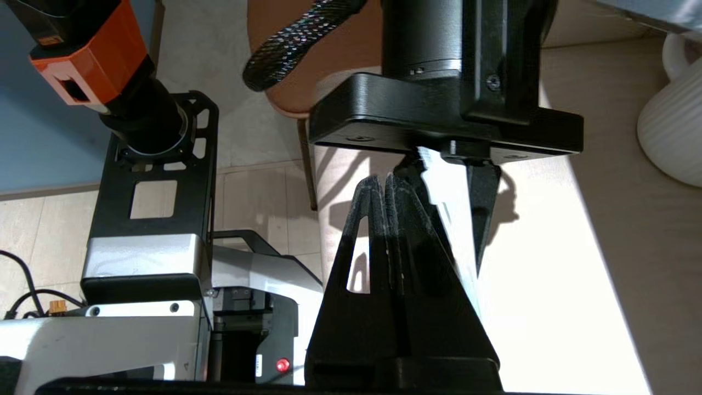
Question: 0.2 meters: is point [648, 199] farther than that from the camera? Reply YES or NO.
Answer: YES

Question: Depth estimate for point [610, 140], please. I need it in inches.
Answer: 11.9 inches

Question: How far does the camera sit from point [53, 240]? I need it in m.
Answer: 1.209 meters

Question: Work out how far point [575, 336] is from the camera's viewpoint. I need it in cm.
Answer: 24.7 centimeters

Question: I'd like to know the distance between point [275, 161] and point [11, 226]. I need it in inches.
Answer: 38.5 inches

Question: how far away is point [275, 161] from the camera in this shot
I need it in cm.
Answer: 124.2 centimeters

